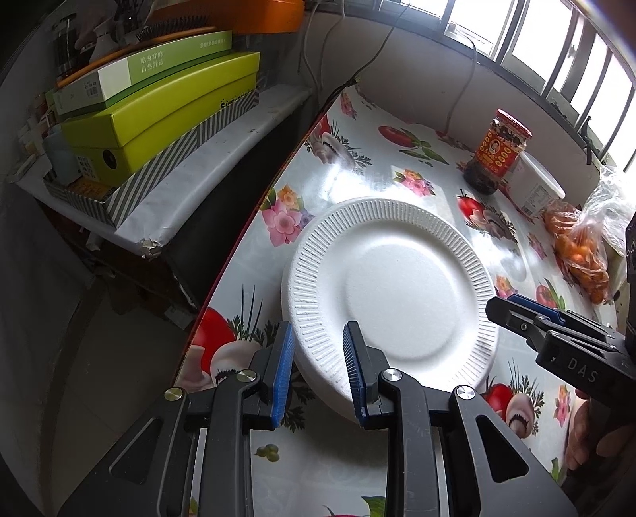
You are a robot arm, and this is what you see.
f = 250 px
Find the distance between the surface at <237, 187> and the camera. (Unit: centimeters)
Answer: It's about 32.5 cm away.
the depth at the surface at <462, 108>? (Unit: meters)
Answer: Maybe 0.379 m.
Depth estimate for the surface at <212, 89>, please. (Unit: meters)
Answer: 0.226 m, roughly.
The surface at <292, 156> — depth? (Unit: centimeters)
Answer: About 21.1 cm from the camera.
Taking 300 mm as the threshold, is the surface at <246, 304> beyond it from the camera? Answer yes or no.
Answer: No
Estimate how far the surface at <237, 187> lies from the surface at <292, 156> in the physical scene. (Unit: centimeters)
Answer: Close to 14.6 cm.
